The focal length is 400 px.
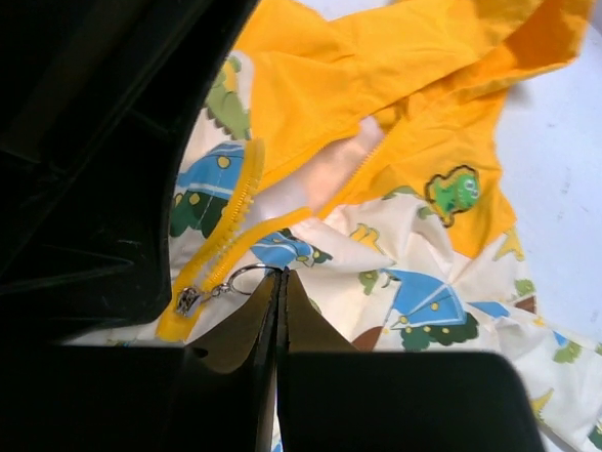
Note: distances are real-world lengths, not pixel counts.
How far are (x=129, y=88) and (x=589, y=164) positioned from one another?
517 mm

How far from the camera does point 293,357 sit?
34 millimetres

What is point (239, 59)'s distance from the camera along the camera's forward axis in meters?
0.27

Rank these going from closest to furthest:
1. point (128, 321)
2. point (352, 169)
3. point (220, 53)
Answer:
1. point (220, 53)
2. point (128, 321)
3. point (352, 169)

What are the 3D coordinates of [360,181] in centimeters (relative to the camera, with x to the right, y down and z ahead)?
(4.7, -3.4, 31.5)

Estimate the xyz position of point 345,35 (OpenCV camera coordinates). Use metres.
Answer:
(0.037, -0.157, 0.332)

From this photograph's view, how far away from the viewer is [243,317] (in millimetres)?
97

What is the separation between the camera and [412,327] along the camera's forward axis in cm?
26.0

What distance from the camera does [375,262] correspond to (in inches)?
9.30

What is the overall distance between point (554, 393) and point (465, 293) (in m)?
0.11

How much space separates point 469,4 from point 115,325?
405 millimetres

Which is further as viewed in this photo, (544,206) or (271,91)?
(544,206)

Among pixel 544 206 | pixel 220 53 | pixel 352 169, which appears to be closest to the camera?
pixel 220 53

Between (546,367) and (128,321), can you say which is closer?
(128,321)

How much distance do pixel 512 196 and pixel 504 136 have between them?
0.206 feet

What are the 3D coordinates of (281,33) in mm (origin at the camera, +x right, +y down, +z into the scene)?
(-15, -146, 306)

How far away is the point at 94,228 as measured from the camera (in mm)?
91

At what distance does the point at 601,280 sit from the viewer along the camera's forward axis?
1.340 ft

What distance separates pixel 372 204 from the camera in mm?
298

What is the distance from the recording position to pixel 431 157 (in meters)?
0.34

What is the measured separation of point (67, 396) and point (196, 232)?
10.7cm

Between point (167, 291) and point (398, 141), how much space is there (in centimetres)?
25.8

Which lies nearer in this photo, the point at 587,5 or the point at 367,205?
the point at 367,205
